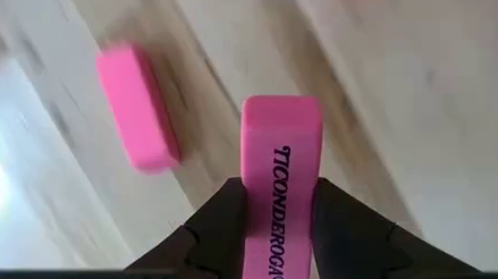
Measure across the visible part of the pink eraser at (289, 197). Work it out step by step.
Real size ≈ 1.7 cm
Opposite edges: (247, 197), (312, 197)
Size in the image = 312 − 247 = 65 px
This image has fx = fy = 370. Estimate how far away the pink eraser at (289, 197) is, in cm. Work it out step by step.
Depth = focal length × real size / size in the image = 370 × 1.7 / 65 = 9.7 cm
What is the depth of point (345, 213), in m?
0.081
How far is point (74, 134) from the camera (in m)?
0.184
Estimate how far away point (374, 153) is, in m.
0.154
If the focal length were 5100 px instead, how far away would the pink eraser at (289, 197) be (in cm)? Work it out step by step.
Depth = focal length × real size / size in the image = 5100 × 1.7 / 65 = 133.4 cm
